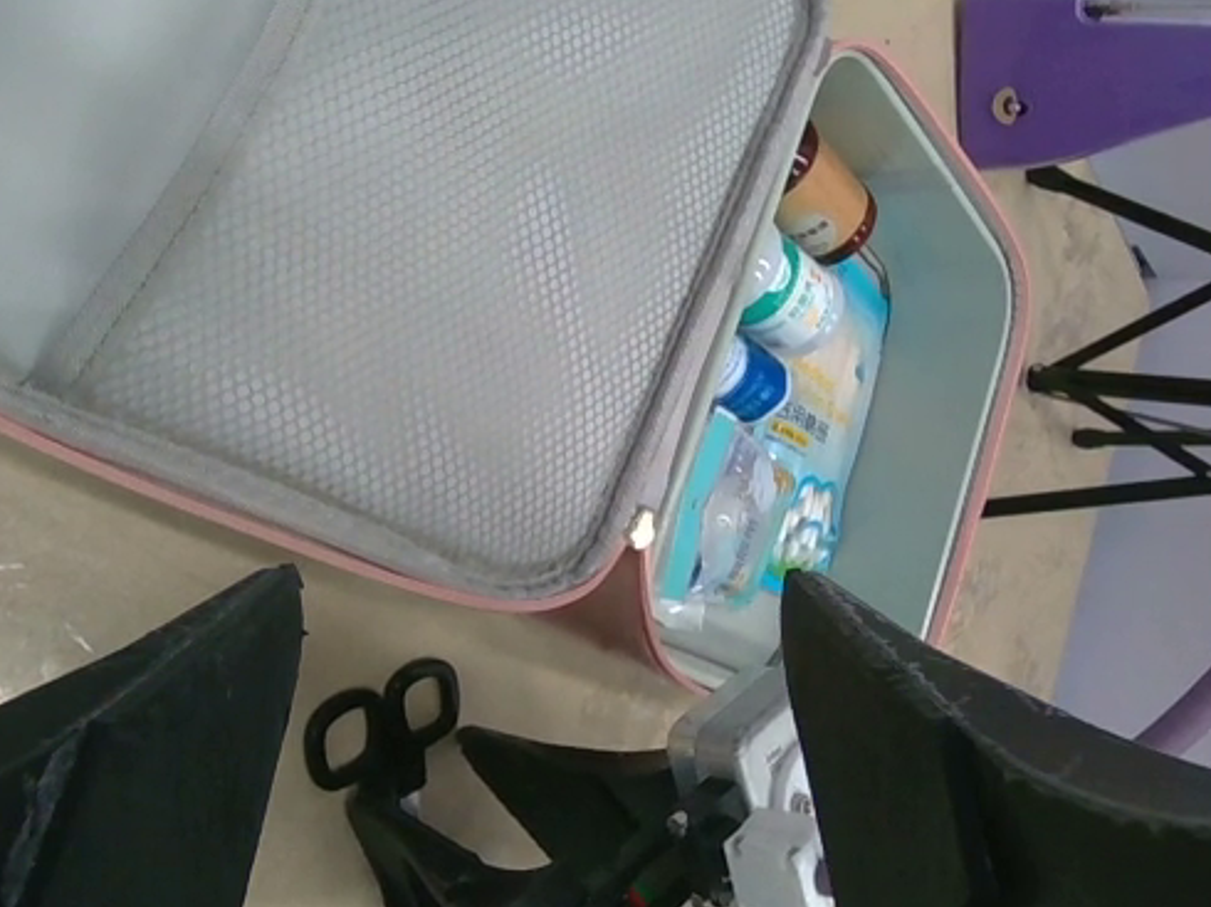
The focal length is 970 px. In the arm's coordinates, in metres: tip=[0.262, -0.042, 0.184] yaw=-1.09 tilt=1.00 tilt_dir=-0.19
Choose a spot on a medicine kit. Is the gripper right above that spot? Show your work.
Medicine kit: at (305, 176)
Spot straight below the gripper: (193, 472)
Offset right in the image ≈ 0.030 m
Offset up in the image ≈ 0.075 m
Image right, in the arm's axes = (cos(yaw), sin(yaw)) = (cos(-1.09), sin(-1.09)) = (0.462, -0.887)
Image up, in the arm's axes = (-sin(yaw), cos(yaw)) = (0.887, 0.462)
Move = offset right × image right + offset up × image up = 0.030 × (0.462, -0.887) + 0.075 × (0.887, 0.462) = (0.080, 0.008) m
Goal = tip + move = (0.262, -0.042) + (0.080, 0.008) = (0.342, -0.034) m
Distance to move = √(0.080² + 0.008²) = 0.080 m
Lined up (within 0.02 m)? 0.080 ≥ 0.02, so no
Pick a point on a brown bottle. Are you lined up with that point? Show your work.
Brown bottle: at (826, 208)
Spot straight below the gripper: (193, 472)
Offset right in the image ≈ 0.278 m
Offset up in the image ≈ 0.085 m
Image right, in the arm's axes = (cos(yaw), sin(yaw)) = (cos(-1.09), sin(-1.09)) = (0.462, -0.887)
Image up, in the arm's axes = (-sin(yaw), cos(yaw)) = (0.887, 0.462)
Move = offset right × image right + offset up × image up = 0.278 × (0.462, -0.887) + 0.085 × (0.887, 0.462) = (0.204, -0.207) m
Goal = tip + move = (0.262, -0.042) + (0.204, -0.207) = (0.466, -0.249) m
Distance to move = √(0.204² + (-0.207)²) = 0.291 m
Lined up (within 0.02 m)? 0.291 ≥ 0.02, so no
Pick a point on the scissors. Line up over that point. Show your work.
Scissors: at (391, 759)
Spot straight below the gripper: (193, 472)
Offset right in the image ≈ 0.085 m
Offset up in the image ≈ -0.120 m
Image right, in the arm's axes = (cos(yaw), sin(yaw)) = (cos(-1.09), sin(-1.09)) = (0.462, -0.887)
Image up, in the arm's axes = (-sin(yaw), cos(yaw)) = (0.887, 0.462)
Move = offset right × image right + offset up × image up = 0.085 × (0.462, -0.887) + (-0.120) × (0.887, 0.462) = (-0.067, -0.131) m
Goal = tip + move = (0.262, -0.042) + (-0.067, -0.131) = (0.195, -0.173) m
Distance to move = √((-0.067)² + (-0.131)²) = 0.147 m
Lined up before moving (within 0.02 m)? 0.147 ≥ 0.02, so no
